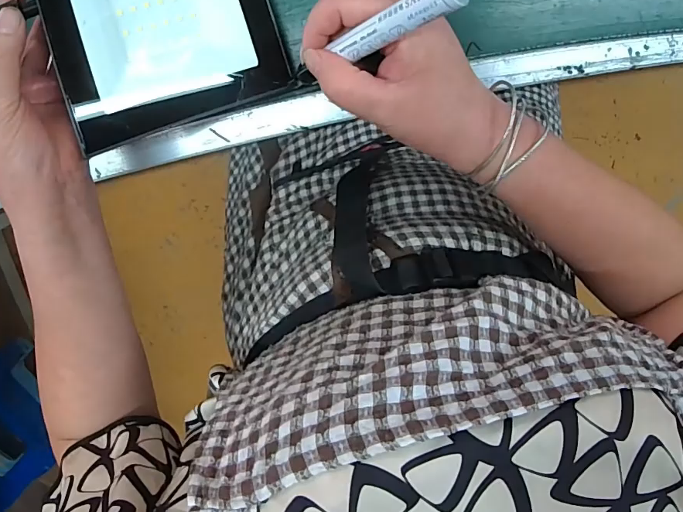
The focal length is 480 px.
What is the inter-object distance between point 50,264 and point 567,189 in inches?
11.55

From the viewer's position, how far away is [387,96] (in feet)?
0.719

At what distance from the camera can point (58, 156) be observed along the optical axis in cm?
21.1

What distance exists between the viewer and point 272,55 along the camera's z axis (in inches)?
10.36

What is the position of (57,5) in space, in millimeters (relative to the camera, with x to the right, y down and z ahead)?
(-144, -129, 188)

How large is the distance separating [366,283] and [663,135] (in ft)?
3.957

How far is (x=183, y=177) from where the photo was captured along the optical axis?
3.577 ft

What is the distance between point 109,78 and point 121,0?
49 millimetres

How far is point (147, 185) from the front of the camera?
110.9 cm

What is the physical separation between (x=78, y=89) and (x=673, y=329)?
37.7 centimetres

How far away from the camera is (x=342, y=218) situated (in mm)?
317

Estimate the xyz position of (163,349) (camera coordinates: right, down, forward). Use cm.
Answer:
(-51.4, 28.5, 131.4)

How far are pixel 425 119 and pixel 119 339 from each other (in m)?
0.223

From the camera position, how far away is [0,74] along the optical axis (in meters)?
0.170

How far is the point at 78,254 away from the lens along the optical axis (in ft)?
0.772

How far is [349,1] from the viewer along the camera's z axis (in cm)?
20.3

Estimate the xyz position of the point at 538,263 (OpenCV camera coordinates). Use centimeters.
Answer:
(13.7, 0.8, 30.9)
